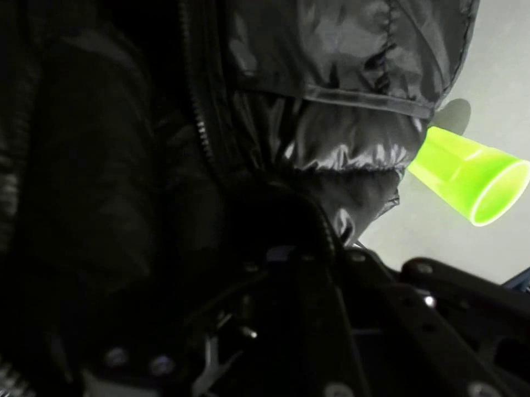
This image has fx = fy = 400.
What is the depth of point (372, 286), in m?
0.11
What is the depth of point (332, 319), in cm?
9.1
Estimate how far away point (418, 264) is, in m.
0.12
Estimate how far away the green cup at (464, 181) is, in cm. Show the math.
Real size ≈ 7.9 cm
Opposite edges: (451, 206), (484, 145)
Size in pixels = √((484 − 451)² + (206 − 145)²) = 69 px
Depth = focal length × real size ÷ size in pixels = 400 × 7.9 ÷ 69 = 45.8 cm
